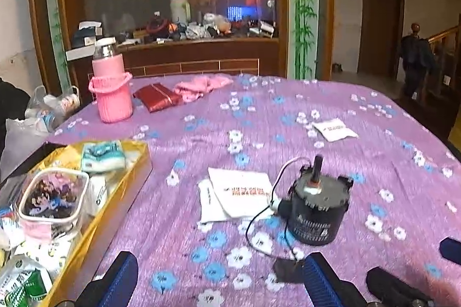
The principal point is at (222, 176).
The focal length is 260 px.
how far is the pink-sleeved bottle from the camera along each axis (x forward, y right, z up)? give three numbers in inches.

(18.7, -8.9, 7.5)

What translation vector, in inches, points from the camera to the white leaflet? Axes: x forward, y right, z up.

(11.4, 0.7, -0.4)

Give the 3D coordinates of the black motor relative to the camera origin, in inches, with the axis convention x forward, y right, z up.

(8.7, 3.4, -0.8)

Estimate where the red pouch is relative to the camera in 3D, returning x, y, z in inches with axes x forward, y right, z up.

(22.8, -5.9, 8.2)

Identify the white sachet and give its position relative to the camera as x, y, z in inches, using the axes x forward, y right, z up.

(17.7, 8.5, 4.1)

